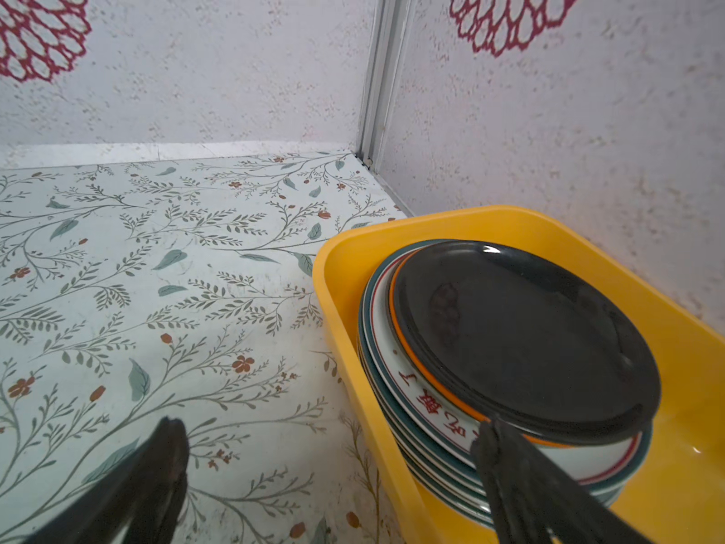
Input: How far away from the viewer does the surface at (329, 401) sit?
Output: 21.7 cm
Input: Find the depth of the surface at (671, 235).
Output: 24.1 cm
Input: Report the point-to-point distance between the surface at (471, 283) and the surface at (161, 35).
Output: 45.5 cm
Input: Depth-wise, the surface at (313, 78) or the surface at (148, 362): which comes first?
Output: the surface at (148, 362)
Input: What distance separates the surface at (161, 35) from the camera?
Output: 35.6 cm
